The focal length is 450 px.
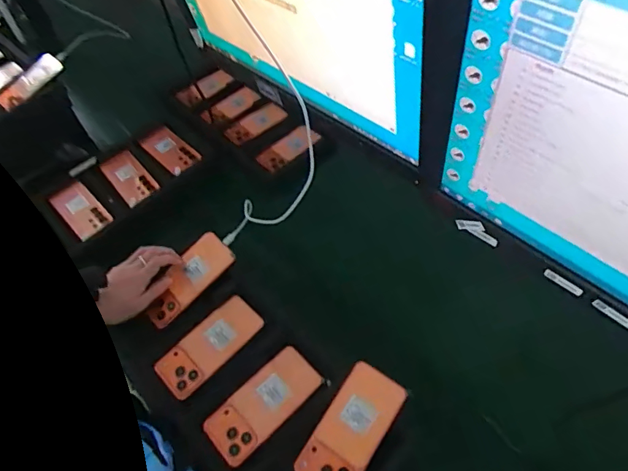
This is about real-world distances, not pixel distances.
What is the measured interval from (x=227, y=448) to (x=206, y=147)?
750 mm

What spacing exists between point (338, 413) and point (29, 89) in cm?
99.0

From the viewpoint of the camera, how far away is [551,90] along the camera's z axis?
0.260 m

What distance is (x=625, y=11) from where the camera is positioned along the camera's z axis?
0.671ft

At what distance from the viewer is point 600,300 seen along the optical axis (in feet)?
1.144

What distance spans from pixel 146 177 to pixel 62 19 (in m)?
0.733

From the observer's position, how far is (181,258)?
72.1cm

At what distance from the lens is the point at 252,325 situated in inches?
26.61

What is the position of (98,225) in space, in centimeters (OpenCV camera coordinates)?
(-44.6, -2.1, 92.6)

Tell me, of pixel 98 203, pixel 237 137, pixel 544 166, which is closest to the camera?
pixel 544 166

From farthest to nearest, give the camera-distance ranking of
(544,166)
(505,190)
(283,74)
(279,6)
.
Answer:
(283,74) > (279,6) > (505,190) > (544,166)

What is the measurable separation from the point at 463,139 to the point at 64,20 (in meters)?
1.458

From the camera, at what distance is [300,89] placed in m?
0.475

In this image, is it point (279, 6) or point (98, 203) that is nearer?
point (279, 6)

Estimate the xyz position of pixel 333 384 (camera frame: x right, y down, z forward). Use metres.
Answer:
(0.027, 0.203, 0.612)

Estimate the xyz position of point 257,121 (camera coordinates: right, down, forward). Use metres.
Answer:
(-0.141, -0.288, 1.127)

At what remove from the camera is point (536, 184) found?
31.7 cm

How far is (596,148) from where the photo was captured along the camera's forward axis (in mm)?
263

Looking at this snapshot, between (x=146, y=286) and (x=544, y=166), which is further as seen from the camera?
(x=146, y=286)

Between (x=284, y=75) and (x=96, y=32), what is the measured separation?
2.457 ft

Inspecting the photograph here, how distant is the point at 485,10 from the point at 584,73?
0.065m

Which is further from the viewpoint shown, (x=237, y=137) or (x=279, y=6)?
(x=237, y=137)

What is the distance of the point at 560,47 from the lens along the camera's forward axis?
0.239 metres
